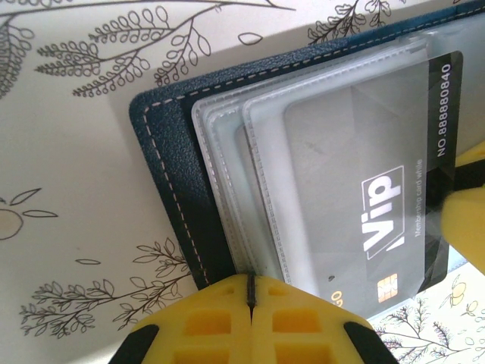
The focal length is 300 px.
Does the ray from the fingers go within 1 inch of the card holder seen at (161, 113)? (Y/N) N
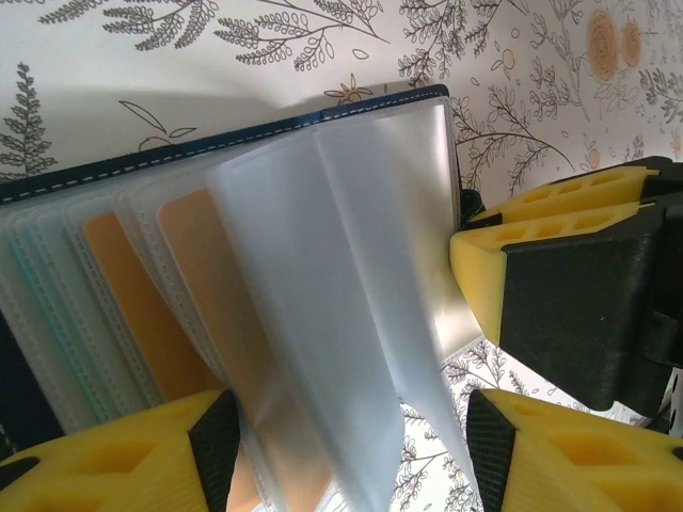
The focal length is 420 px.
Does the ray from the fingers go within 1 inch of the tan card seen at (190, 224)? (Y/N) N
